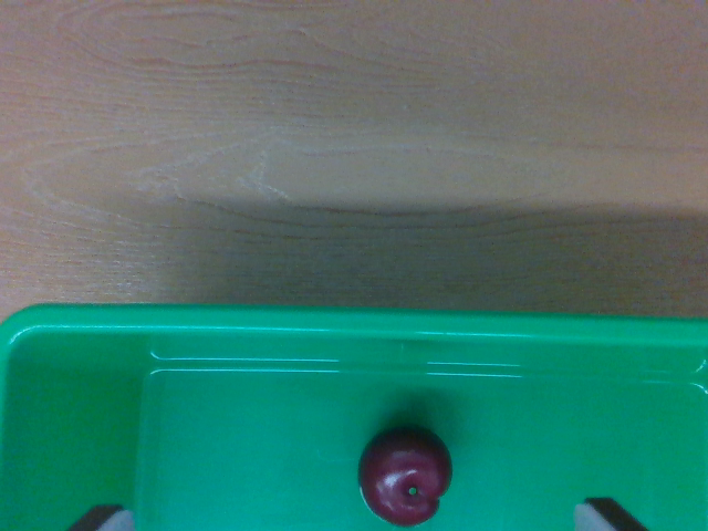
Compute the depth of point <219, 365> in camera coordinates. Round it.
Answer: Around 41 cm
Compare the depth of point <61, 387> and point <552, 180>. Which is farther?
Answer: Point <552, 180>
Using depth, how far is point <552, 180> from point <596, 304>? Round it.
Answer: Around 8 cm
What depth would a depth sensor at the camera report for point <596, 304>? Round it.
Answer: Around 42 cm
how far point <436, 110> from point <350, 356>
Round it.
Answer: Around 17 cm
